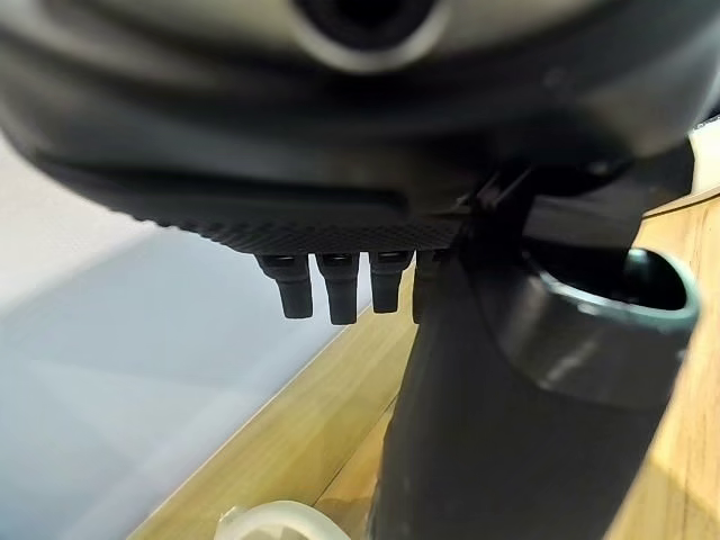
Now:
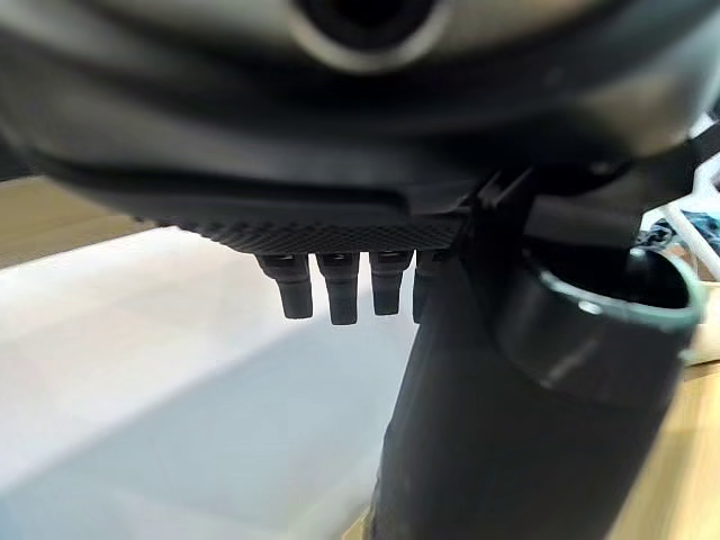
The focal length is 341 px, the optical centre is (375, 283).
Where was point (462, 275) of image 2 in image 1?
on the gripper
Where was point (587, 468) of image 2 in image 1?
on the gripper
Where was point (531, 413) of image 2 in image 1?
on the gripper
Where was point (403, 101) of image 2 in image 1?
on the gripper
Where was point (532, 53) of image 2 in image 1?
on the gripper
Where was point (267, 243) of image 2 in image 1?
on the gripper
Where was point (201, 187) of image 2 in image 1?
on the gripper
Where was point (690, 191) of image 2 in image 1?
on the gripper
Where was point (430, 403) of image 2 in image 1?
on the gripper
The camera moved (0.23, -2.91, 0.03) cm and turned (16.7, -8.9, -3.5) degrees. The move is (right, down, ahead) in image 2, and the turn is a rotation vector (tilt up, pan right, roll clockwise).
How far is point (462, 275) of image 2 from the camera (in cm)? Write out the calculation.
In image 1: it moves with the camera, so can't triangulate
Estimated depth ≈ 6.3 cm
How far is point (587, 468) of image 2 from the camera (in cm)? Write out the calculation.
In image 1: it moves with the camera, so can't triangulate
Estimated depth ≈ 6.2 cm
